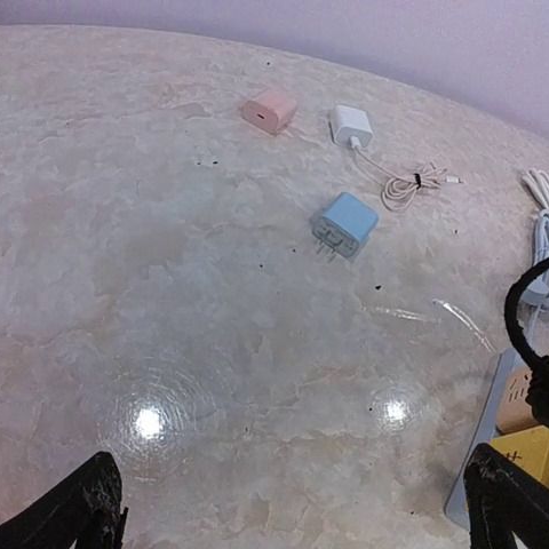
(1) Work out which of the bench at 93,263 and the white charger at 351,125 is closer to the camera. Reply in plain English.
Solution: Comparing the bench at 93,263 with the white charger at 351,125, the nearer to the camera is the bench.
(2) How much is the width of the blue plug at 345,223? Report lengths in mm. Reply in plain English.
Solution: The estimated width of the blue plug at 345,223 is 44 millimeters.
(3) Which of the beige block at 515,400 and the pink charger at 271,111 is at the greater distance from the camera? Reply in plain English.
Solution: Between the pink charger at 271,111 and the beige block at 515,400, the one that lies farther from the camera is the pink charger.
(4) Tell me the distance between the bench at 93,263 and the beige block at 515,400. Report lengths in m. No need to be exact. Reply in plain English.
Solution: The bench at 93,263 and the beige block at 515,400 sit about 0.33 meters from each other.
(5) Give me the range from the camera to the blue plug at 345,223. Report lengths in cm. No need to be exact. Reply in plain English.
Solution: The distance between the lens and the blue plug at 345,223 is 33 centimeters.
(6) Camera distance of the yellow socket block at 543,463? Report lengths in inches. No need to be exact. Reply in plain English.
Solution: The range from the camera to the yellow socket block at 543,463 is 7 inches.
